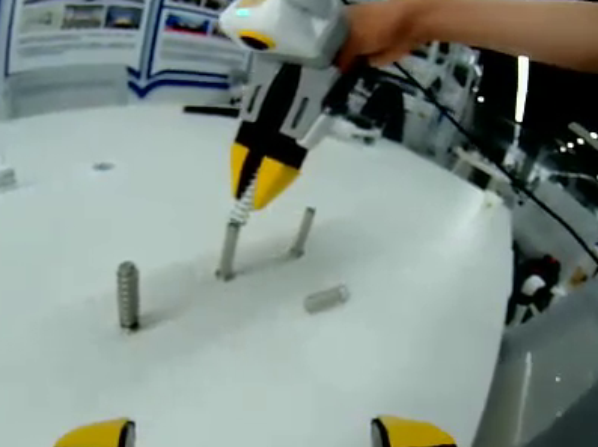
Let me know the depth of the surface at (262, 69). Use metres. I'd say 0.244 m.
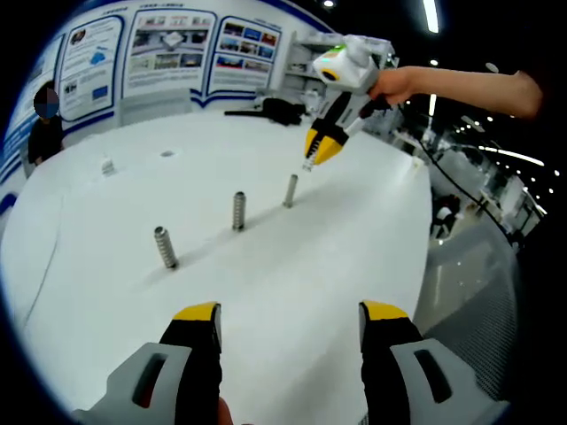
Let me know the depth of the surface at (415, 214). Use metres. I'd say 0.423 m.
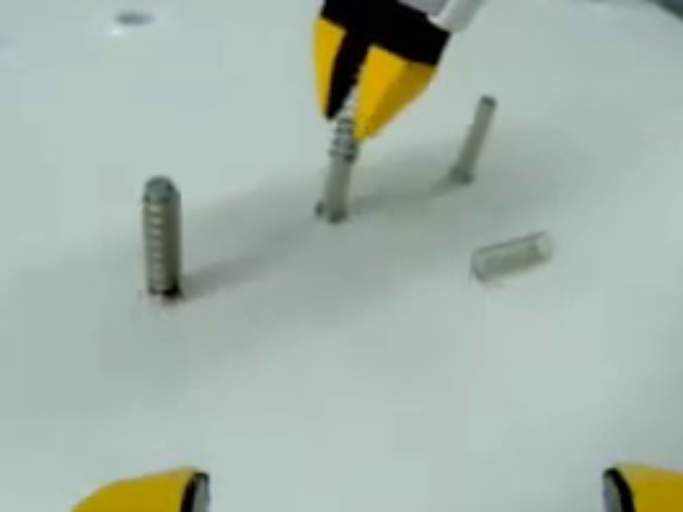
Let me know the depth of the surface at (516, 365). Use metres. I'd say 0.239 m.
